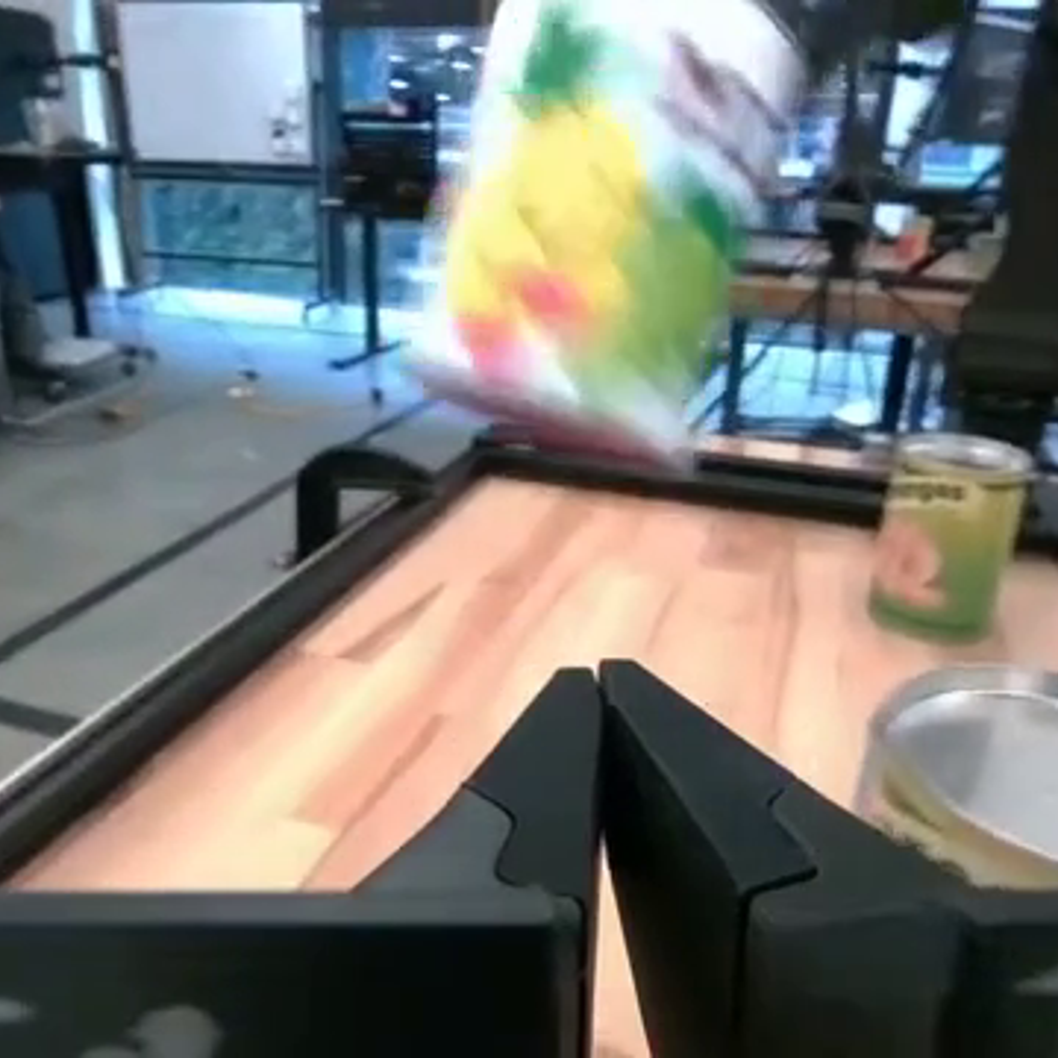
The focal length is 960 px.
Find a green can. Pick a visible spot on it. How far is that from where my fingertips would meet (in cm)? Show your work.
Where the fingertips would meet: at (591, 705), depth ≈ 11.0 cm
Green can: at (959, 474), depth ≈ 48.6 cm
Forward = object depth - fingertip depth = 48.6 - 11.0 = 37.6 cm
Right of the fingertips ≈ 22.4 cm
Down from the fingertips ≈ -5.2 cm
Distance = sqrt(forward^2 + right^2 + down^2) = sqrt(37.6^2 + 22.4^2 + (-5.2)^2) = 44.1 cm
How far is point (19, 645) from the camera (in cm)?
219.4
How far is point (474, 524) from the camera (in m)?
0.659
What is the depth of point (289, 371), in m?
4.654
